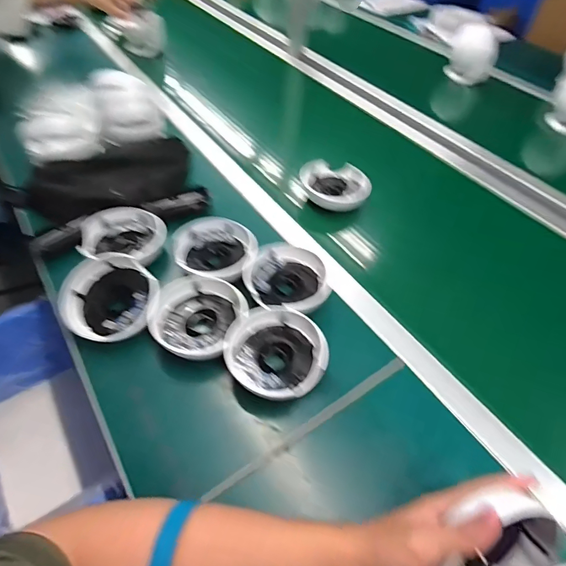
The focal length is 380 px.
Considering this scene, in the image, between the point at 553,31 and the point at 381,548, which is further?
the point at 553,31

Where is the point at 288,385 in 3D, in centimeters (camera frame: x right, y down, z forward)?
(0.6, 12.0, 44.3)

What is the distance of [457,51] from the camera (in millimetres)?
1056

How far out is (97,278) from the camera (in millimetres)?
529

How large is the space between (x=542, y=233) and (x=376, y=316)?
461 mm

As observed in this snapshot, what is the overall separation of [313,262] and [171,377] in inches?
9.79

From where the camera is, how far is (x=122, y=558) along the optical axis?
1.118 ft

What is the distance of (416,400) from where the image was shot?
18.74 inches

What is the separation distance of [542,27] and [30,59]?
2.34m

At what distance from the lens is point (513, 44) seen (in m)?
1.29

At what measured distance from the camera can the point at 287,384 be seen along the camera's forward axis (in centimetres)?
44.6

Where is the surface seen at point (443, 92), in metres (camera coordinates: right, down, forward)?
(0.483, -0.575, 1.144)

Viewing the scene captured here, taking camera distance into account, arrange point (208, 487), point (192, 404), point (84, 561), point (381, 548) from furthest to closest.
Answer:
point (192, 404)
point (208, 487)
point (84, 561)
point (381, 548)

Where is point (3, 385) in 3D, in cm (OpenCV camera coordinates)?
(-56.1, 20.7, 76.2)

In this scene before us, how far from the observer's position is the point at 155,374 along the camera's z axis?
475mm

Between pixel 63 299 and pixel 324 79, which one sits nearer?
pixel 63 299

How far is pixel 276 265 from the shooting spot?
56.6cm

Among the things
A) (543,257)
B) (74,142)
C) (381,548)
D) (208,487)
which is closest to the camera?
(381,548)

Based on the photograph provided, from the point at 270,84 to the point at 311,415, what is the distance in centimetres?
136.4

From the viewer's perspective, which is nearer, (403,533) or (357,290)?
(403,533)

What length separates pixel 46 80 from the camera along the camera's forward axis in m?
1.28

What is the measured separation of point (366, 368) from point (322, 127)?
88.6 cm

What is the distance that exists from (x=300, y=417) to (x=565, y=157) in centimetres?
96.2
